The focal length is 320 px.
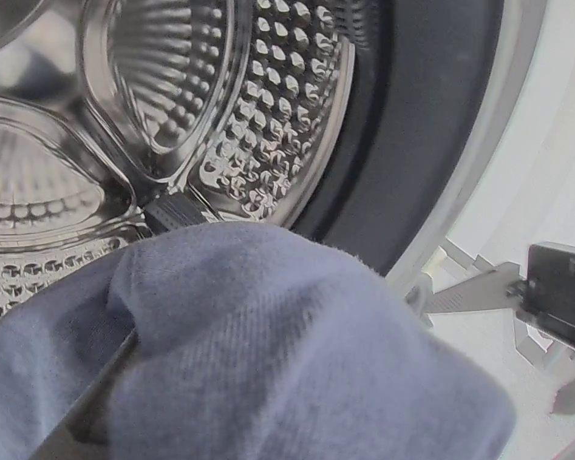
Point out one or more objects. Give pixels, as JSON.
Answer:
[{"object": "cloth", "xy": [303, 391]}]

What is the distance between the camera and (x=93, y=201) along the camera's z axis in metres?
0.35

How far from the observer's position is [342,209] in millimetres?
202

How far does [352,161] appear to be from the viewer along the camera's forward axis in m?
0.19

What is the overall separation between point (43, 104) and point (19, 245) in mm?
184

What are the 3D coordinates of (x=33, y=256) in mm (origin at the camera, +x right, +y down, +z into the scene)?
(-291, 46, 292)

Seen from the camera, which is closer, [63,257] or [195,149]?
[63,257]

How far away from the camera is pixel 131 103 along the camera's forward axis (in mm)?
291

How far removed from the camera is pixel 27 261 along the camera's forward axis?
28.4 cm

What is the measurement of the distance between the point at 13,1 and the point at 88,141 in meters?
0.17

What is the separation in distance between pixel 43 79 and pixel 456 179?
0.32 m

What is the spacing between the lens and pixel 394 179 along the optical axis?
171 mm

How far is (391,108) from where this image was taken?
0.15m

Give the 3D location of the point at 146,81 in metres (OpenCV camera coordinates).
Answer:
(-0.148, -0.162, 0.290)

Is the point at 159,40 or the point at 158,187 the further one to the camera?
the point at 158,187

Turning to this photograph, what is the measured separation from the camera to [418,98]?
0.14 meters

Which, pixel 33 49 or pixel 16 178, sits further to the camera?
pixel 16 178

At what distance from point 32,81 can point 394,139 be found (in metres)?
0.29
